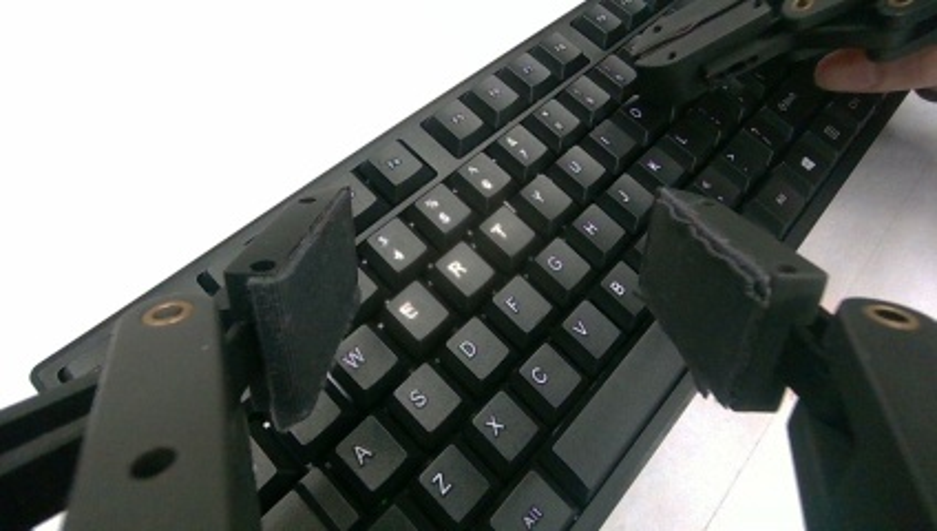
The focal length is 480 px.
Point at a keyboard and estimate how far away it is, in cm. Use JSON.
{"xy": [509, 392], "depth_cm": 13.0}
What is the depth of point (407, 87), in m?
0.198
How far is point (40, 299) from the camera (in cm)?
14.1
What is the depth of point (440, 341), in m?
0.134
